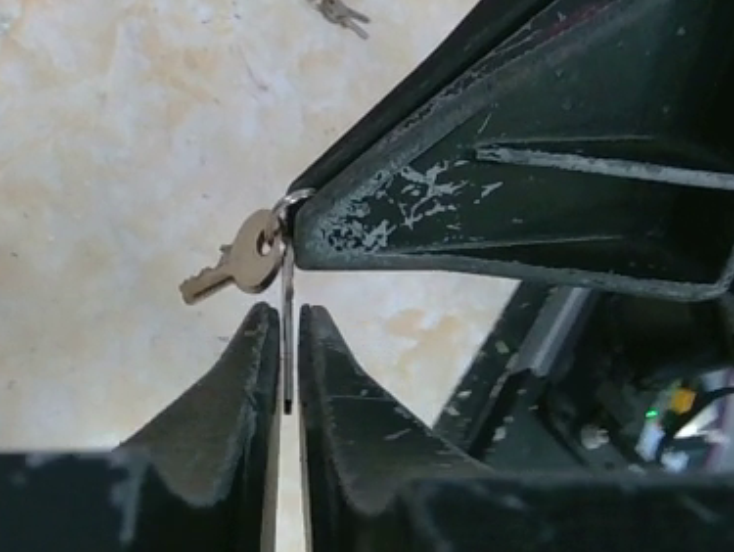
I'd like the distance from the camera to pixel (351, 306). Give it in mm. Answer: About 372 mm from the camera.
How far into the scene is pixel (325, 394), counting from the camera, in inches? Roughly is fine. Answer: Close to 4 in.
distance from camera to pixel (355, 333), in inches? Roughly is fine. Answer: Roughly 15 in from the viewpoint.
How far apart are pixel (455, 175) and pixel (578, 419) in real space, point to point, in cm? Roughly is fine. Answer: Just about 33 cm.
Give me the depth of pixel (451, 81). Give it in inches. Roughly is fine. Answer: Around 5 in.
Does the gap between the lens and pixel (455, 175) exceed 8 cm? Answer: yes
